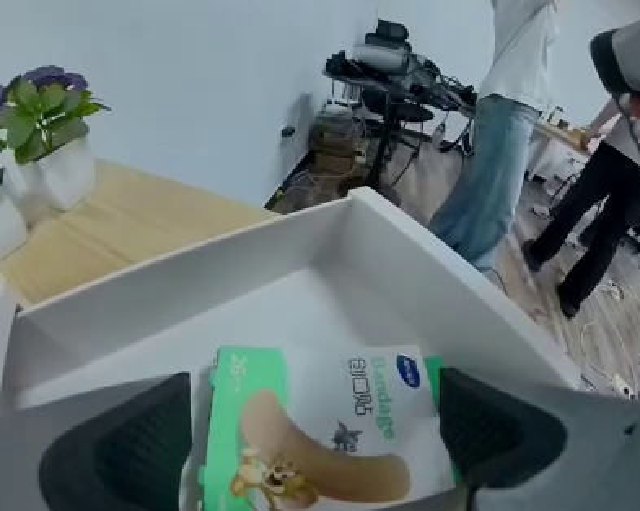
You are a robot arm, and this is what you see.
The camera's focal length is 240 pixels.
Question: Camera-to-surface at <124, 365> range in millimetres?
Answer: I'd say 104 mm.

Question: Where along the depth axis is the surface at <158, 61>, counting from the camera in millimetres?
Answer: Around 386 mm.

Question: distance the surface at <324, 145> and the surface at <124, 365>
Measure in millimetres.
Answer: Somewhere around 1794 mm.

Question: Roughly how much farther back than the surface at <492, 100> is the surface at <324, 145> in millimetres?
Answer: About 986 mm.

Question: Tell me how far into the scene the surface at <331, 323> sits, measured from the camera. Measure in millimetres.
Answer: About 147 mm from the camera.

Question: Where along the depth axis is the surface at <406, 150>, counting from the camera in millimetres?
Answer: Close to 2262 mm.

Question: Tell me how far into the scene the surface at <422, 69> sits, measured from the camera. Measure in millimetres.
Answer: 861 mm from the camera.

